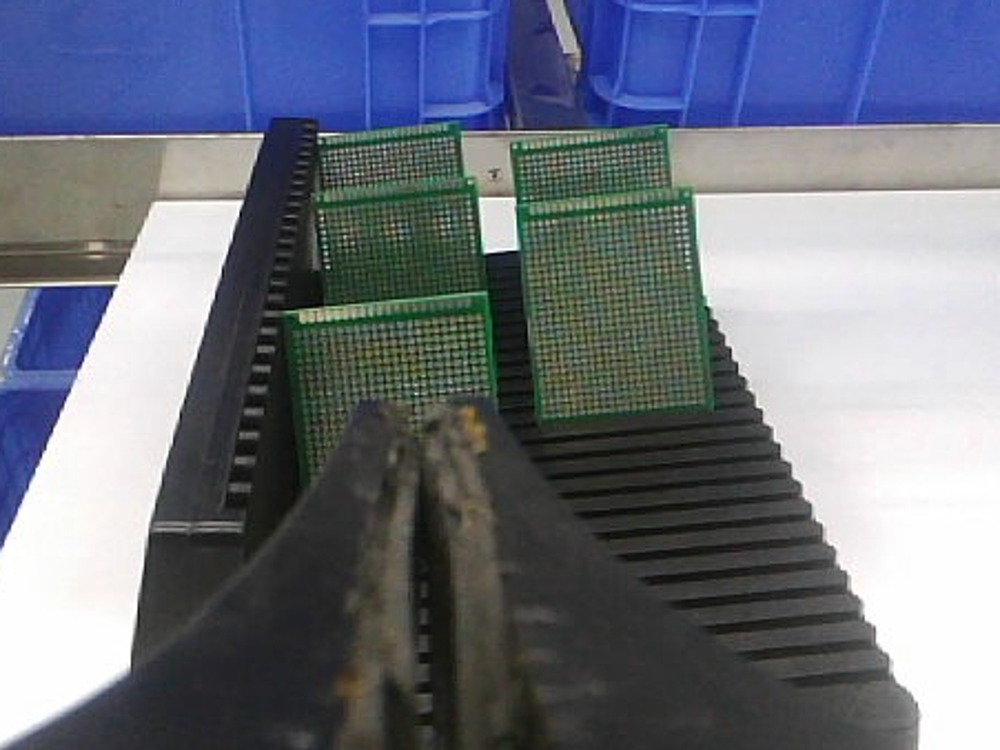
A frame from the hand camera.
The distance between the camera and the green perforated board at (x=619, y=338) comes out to thirty-seven centimetres.
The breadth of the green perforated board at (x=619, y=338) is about six centimetres.
